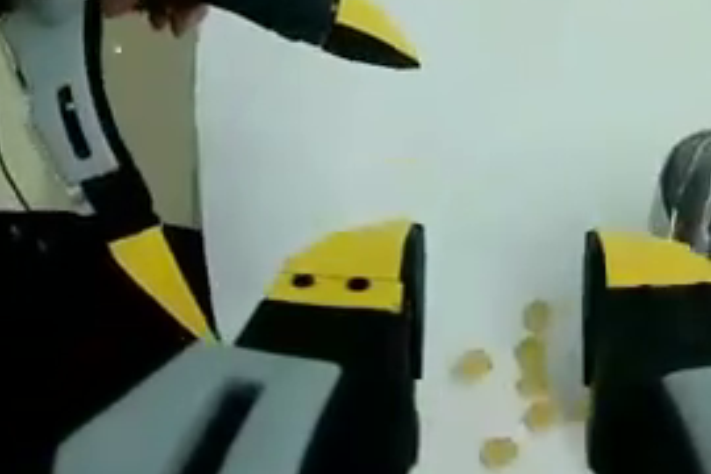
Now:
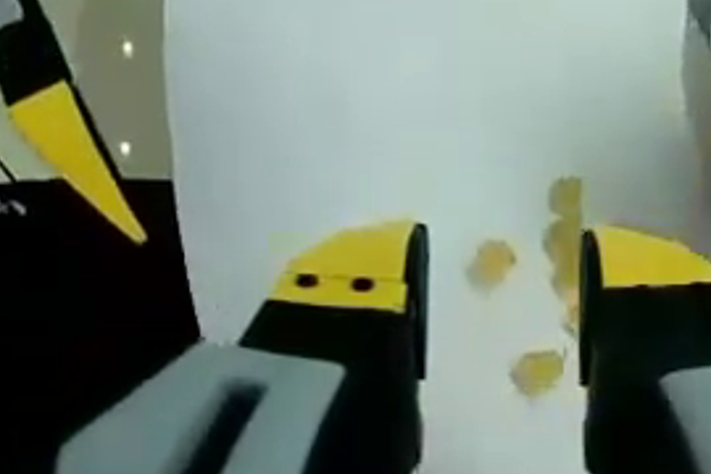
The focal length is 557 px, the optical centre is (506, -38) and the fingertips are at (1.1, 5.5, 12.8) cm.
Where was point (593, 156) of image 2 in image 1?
[565, 281]
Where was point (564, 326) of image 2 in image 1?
[523, 420]
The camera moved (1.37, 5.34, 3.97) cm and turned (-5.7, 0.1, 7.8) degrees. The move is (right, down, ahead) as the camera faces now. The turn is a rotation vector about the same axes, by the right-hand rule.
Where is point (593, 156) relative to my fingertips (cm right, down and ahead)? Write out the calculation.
In image 1: (565, 281)
Lens distortion: too large to triangulate
Estimated depth ~ 25.7 cm
Right of the camera ~ 4.2 cm
Down from the camera ~ 9.4 cm
Offset = (right, down, depth) - fingertips = (4.2, 9.4, 25.7) - (1.1, 5.5, 12.8) = (3.1, 3.9, 12.9) cm
Between the fingers? no
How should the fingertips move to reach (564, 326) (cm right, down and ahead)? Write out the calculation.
In image 1: (523, 420)
Lens distortion: too large to triangulate
Estimated depth ~ 16.8 cm
Right of the camera ~ 2.1 cm
Down from the camera ~ 13.1 cm
Offset = (right, down, depth) - fingertips = (2.1, 13.1, 16.8) - (1.1, 5.5, 12.8) = (1.0, 7.6, 4.0) cm
Between the fingers? no
